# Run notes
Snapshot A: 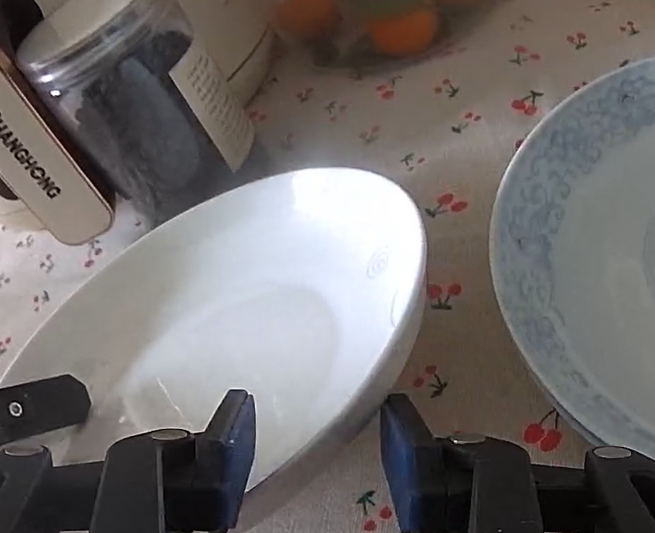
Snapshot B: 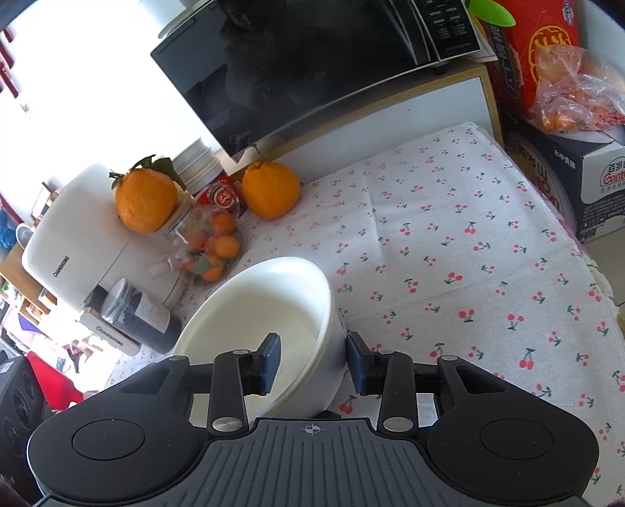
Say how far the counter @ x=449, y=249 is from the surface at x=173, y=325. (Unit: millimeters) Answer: 397
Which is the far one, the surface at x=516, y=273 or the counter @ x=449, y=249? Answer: counter @ x=449, y=249
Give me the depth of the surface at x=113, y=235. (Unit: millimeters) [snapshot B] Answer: 379
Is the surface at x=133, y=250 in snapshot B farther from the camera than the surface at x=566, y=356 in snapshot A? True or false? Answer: True.
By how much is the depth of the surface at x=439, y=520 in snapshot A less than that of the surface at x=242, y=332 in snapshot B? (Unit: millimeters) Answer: 83
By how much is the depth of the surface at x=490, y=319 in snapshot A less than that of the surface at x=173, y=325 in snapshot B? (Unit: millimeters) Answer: 189
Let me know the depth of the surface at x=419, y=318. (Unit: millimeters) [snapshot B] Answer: 243
